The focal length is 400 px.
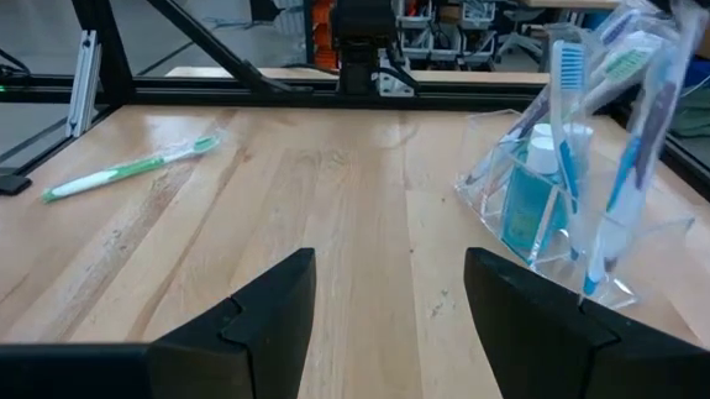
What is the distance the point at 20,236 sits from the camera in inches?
13.87

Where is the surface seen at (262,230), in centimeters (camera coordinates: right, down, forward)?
(-8.4, 2.8, 36.2)

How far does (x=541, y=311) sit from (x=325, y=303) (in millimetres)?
238

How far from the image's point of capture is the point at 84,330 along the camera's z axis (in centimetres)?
27.3

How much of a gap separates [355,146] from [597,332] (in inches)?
17.42

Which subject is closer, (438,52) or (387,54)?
(387,54)

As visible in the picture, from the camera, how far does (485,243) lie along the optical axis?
1.141ft

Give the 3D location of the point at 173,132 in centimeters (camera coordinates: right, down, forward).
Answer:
(-24.2, -8.9, 52.5)

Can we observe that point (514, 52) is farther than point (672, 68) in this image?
Yes

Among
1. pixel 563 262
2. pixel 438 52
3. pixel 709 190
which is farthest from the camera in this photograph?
pixel 438 52

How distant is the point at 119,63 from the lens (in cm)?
57.3

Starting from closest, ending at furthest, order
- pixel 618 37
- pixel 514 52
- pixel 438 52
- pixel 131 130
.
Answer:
pixel 618 37, pixel 131 130, pixel 438 52, pixel 514 52

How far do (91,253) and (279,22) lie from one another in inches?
98.06

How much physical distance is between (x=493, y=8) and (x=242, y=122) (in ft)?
6.020

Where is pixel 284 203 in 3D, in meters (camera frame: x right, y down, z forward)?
(-0.070, 0.004, 0.396)

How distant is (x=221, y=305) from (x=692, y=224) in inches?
17.72

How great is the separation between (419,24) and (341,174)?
1.794 metres

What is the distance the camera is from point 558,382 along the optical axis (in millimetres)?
67

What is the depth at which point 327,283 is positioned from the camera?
0.311 meters

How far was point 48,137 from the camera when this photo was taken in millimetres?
511

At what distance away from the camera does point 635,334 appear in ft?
0.203

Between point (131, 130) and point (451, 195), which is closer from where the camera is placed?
point (451, 195)

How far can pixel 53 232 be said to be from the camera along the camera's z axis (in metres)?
0.357
